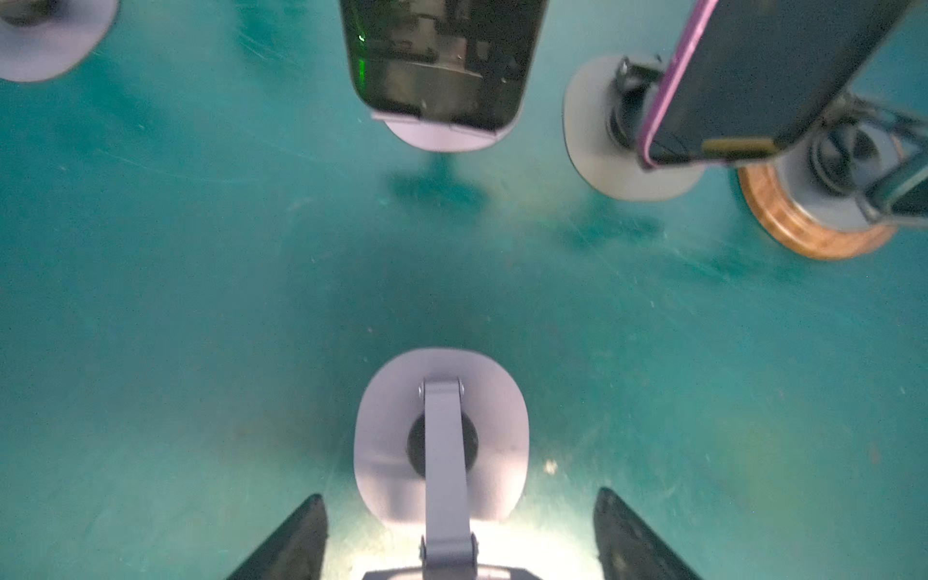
(1) How far apart are the fingertips and the empty grey metal phone stand seen at (441, 401)?
Solution: About 0.053 m.
